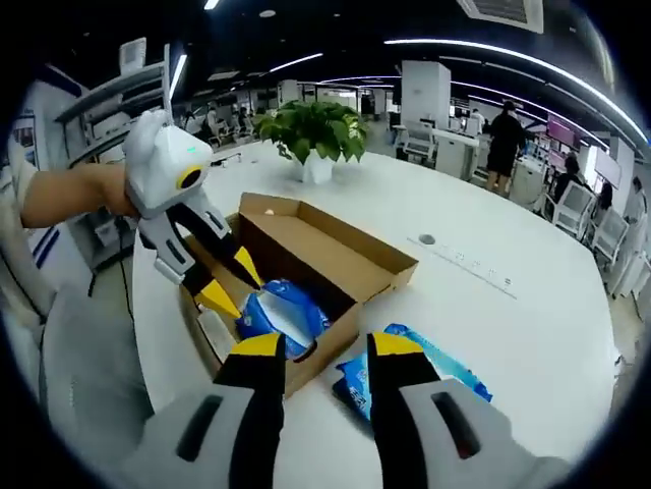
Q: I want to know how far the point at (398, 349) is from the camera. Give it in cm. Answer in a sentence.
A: Along the camera's viewing axis, the point at (398, 349) is 7.6 centimetres out.
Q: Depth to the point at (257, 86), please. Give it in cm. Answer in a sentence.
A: The z-distance from the camera to the point at (257, 86) is 510.5 centimetres.
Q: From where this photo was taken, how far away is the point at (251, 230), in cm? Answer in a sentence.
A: Looking through the camera, the point at (251, 230) is about 35.6 centimetres away.
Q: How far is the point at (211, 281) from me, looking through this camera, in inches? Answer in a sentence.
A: The point at (211, 281) appears at a camera distance of 7.0 inches.
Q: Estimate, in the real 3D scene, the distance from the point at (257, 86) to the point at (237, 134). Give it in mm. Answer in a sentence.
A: The 3D distance between the point at (257, 86) and the point at (237, 134) comes to 1943 millimetres.
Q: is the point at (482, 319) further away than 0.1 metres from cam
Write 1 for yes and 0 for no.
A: 1
